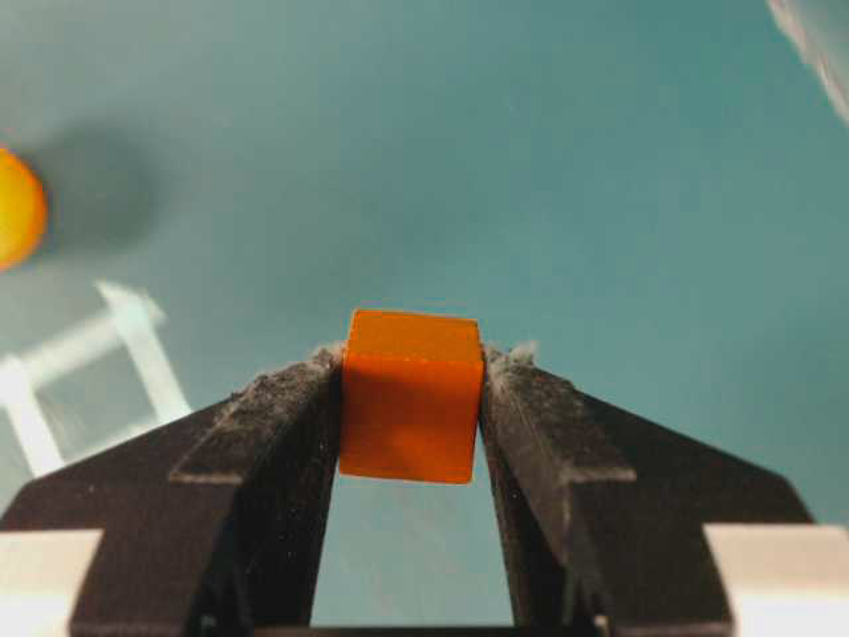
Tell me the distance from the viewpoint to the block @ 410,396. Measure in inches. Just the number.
5.5
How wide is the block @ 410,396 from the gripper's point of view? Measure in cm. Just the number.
2.3
